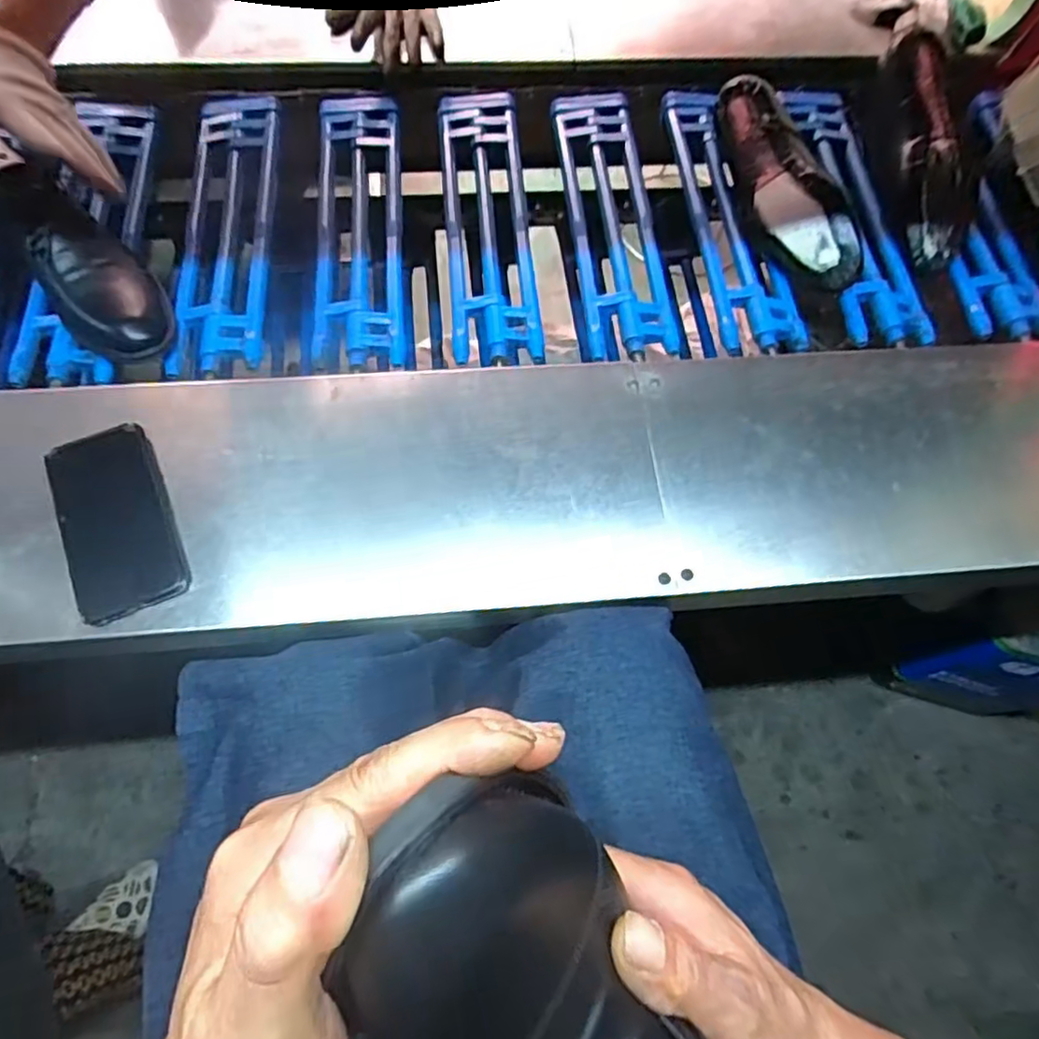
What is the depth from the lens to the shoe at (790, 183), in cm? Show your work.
Edges: (718, 94), (850, 285)
Physical span across the line of sight ~ 26.3 cm
Span in the image = sqrt((850 - 718)**2 + (285 - 94)**2) = 232 px
Focal length ~ 630 px
Depth = focal length * physical span / span in the image = 630 * 26.3 / 232 = 71.4 cm
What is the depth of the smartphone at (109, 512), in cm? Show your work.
Edges: (89, 435), (140, 610)
Physical span across the line of sight ~ 14.7 cm
Span in the image = sqrt((140 - 89)**2 + (610 - 435)**2) = 182 px
Depth = focal length * physical span / span in the image = 630 * 14.7 / 182 = 50.9 cm
